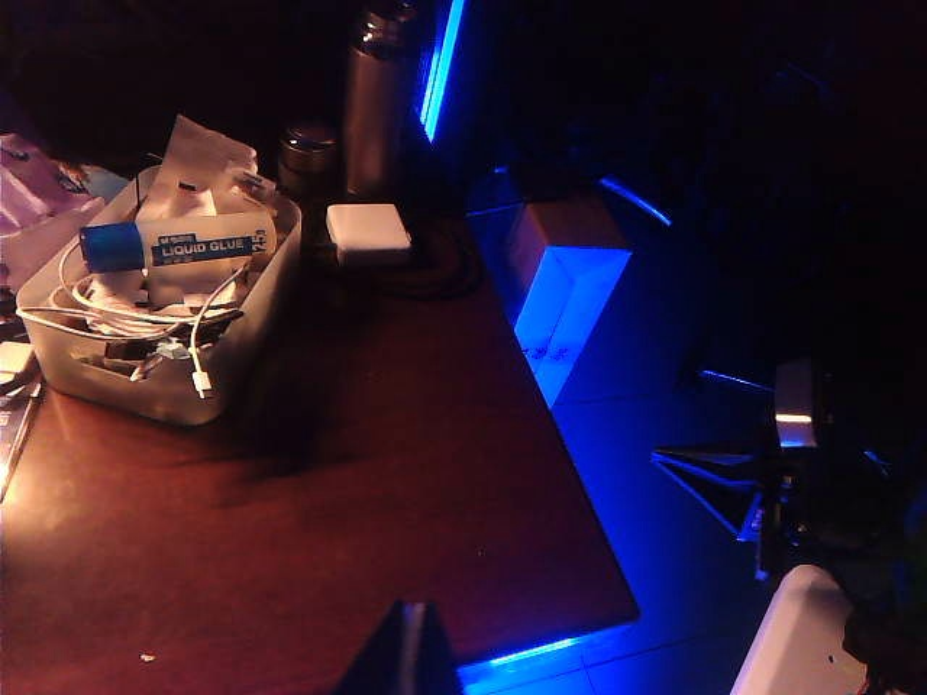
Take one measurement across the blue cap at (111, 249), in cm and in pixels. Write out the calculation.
Physical size ~ 3.5 cm
Opposite edges: (109, 225), (114, 270)
Size in pixels = sqrt((114 - 109)**2 + (270 - 225)**2) = 45 px
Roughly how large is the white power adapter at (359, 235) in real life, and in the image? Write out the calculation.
Physical size ~ 8.4 cm
Opposite edges: (330, 235), (409, 235)
Size in pixels = 409 - 330 = 79 px
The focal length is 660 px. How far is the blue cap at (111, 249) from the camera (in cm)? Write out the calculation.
Distance = focal length * physical size / size in pixels = 660 * 3.5 / 45 = 51.3 cm
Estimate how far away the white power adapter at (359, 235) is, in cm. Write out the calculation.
Distance = focal length * physical size / size in pixels = 660 * 8.4 / 79 = 70.2 cm
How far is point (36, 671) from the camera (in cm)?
40.2
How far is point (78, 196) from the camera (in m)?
0.587
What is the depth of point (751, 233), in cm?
220.8
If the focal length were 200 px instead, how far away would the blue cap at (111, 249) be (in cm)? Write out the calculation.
Distance = focal length * physical size / size in pixels = 200 * 3.5 / 45 = 15.6 cm
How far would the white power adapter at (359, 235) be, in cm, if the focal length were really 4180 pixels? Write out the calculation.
Distance = focal length * physical size / size in pixels = 4180 * 8.4 / 79 = 444.5 cm
